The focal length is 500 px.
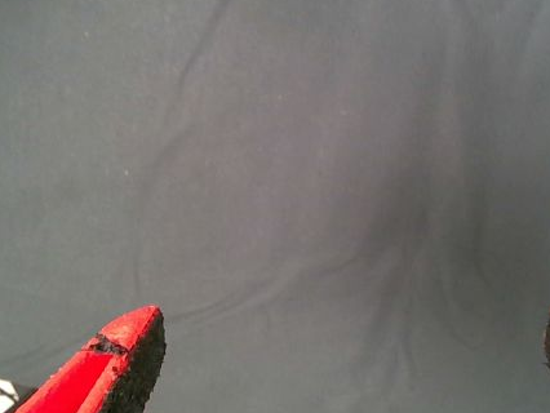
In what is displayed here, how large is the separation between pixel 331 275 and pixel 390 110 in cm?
9.8

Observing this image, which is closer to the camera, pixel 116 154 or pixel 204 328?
pixel 116 154

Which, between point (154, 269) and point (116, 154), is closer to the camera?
point (116, 154)

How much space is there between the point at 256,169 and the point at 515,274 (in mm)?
157

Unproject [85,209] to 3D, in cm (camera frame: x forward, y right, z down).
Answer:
(28.1, -10.3, 0.2)

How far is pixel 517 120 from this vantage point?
0.799ft

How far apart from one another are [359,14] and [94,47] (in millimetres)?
133

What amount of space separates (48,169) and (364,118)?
0.562 feet

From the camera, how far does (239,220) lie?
276 millimetres

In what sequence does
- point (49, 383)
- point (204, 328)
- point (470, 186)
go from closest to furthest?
point (49, 383) < point (470, 186) < point (204, 328)

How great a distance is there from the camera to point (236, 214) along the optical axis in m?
0.275

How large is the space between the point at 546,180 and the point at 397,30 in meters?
0.113

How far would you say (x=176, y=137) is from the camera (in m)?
0.264

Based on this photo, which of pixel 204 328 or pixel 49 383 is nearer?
pixel 49 383

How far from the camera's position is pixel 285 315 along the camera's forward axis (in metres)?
0.293

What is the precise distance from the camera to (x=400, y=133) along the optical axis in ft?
0.826

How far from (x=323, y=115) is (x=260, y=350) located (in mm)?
146

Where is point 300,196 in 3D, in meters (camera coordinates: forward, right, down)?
(0.269, 0.014, -0.005)

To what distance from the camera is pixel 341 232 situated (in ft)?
0.895

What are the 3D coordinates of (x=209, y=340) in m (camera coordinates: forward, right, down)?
(0.302, -0.038, 0.080)

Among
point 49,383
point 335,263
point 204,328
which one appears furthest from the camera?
point 204,328

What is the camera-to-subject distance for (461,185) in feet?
0.845

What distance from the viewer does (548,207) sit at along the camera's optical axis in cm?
25.7
